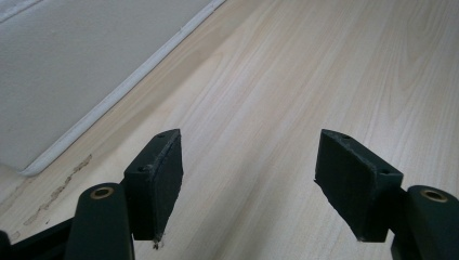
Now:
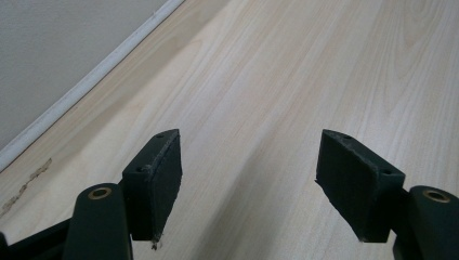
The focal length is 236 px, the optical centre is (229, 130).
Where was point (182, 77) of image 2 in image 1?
[205, 85]
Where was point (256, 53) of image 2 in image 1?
[271, 65]
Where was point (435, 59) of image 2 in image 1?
[437, 73]
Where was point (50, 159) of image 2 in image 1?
[90, 155]
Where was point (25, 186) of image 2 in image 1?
[69, 178]
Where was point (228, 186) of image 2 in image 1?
[248, 183]
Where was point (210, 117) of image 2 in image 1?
[231, 121]
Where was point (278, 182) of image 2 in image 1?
[292, 180]
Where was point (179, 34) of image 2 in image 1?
[202, 47]
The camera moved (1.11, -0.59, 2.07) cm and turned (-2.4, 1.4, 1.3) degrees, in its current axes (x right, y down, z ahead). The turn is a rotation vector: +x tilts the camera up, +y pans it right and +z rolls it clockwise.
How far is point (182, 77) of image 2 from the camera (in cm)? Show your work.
Same point in image 1: (205, 85)
Lens distortion: small
Without the rotation = (205, 85) rotated by (2.4, -1.4, -1.3) degrees = (198, 75)
Disparity in x = 198 − 182 = 16 px
Pixels from centre = 198 − 229 = -31 px
Depth = (focal length × move right − pixels from centre × move ahead) ÷ disparity = (236 × 1.11 − (-31) × 2.07) ÷ 16 = (261.96 − (-64.17)) ÷ 16 = 326.13 ÷ 16 = 20.4 cm
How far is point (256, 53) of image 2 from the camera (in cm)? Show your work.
Same point in image 1: (271, 65)
Lens distortion: small
Without the rotation = (271, 65) rotated by (2.4, -1.4, -1.3) degrees = (264, 54)
Disparity in x = 264 − 256 = 8 px, too small to triangulate
Estimated depth ≈ 20.8 cm
